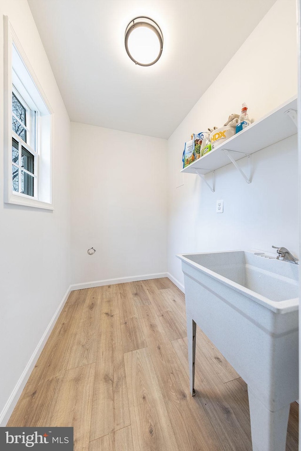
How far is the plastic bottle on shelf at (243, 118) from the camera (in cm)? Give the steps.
Edges: (245, 104), (236, 133)
Physical size ≈ 20.3 cm
Size in pixels = √((245 − 236)² + (133 − 104)²) = 30 px
Focal length ≈ 160 px
Distance from the camera = focal length × physical size ÷ size in pixels = 160 × 20.3 ÷ 30 = 108.3 cm
